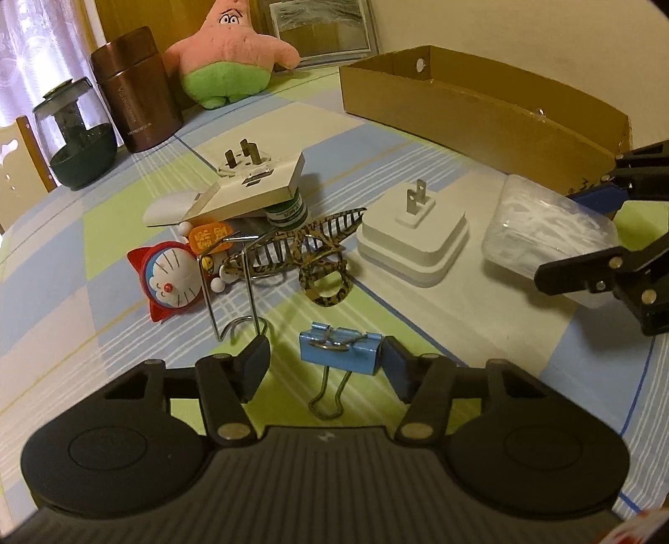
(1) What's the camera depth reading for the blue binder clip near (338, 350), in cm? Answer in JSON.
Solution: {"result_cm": 15.4}
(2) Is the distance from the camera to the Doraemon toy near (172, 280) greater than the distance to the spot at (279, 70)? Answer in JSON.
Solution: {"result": false}
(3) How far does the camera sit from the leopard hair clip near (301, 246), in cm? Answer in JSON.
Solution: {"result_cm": 20.2}
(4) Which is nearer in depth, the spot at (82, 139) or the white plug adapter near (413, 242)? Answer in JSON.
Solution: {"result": "white plug adapter near (413, 242)"}
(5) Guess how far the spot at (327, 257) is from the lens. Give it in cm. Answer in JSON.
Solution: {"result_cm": 20.8}
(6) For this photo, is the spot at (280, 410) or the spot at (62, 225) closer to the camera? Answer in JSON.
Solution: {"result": "spot at (280, 410)"}
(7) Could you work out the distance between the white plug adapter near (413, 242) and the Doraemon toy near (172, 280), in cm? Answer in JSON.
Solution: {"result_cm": 14.8}
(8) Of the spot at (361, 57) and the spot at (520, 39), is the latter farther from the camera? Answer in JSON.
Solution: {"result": false}
